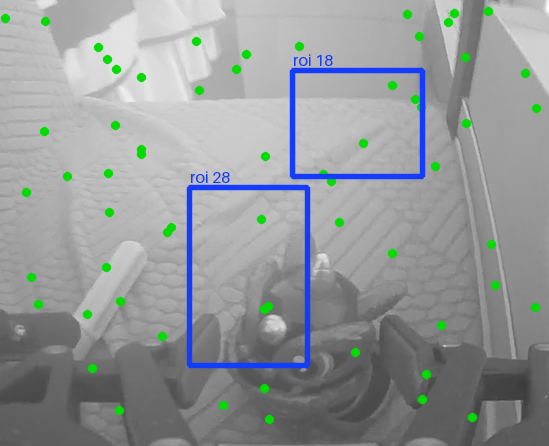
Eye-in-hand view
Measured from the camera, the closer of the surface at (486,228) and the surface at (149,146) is the surface at (486,228).
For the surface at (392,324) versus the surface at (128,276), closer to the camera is the surface at (392,324).
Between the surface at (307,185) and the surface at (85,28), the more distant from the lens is the surface at (85,28).
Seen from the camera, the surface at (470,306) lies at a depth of 22.4 cm.
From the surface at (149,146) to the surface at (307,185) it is 15.0 cm.
